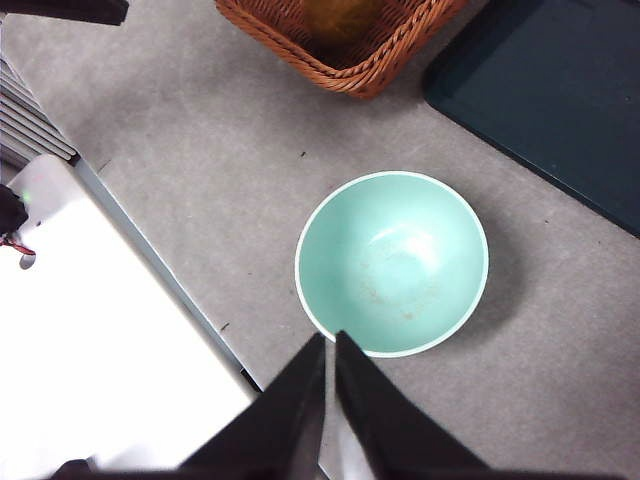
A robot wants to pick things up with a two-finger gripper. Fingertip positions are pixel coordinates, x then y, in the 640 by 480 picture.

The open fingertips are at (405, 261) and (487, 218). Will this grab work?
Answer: Yes

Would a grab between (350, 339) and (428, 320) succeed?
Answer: No

